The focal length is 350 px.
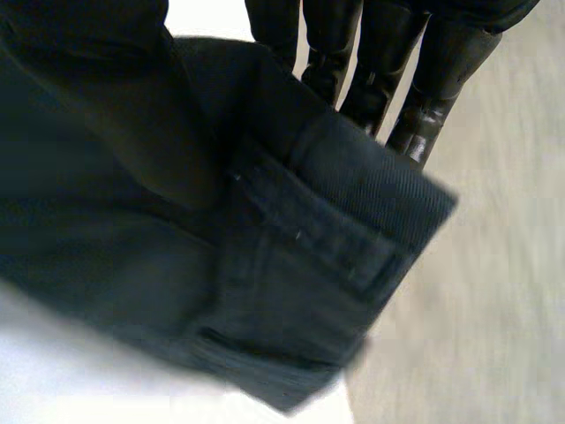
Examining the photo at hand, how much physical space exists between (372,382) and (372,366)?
0.080 feet

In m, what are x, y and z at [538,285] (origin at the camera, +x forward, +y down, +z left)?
(0.472, 0.105, -0.355)

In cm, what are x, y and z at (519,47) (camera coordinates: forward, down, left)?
(52.0, -24.4, -36.2)

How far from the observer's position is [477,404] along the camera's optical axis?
19.08 inches

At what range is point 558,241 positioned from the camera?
46.9 centimetres

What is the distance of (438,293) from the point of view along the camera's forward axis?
20.65 inches

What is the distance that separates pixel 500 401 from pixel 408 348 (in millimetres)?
131

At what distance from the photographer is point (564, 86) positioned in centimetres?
48.9

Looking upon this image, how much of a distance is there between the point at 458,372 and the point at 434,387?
4.2 cm

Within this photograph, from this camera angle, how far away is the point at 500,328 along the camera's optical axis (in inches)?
19.08

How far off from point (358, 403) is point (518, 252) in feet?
1.097

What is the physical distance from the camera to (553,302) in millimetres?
463

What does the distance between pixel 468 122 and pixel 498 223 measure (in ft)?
0.529

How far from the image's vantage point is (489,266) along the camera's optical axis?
0.500 metres

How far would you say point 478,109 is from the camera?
0.533m

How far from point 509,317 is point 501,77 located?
35.6cm

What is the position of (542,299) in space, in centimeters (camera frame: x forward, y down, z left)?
(46.8, 12.2, -35.7)

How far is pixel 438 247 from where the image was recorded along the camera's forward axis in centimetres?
53.3
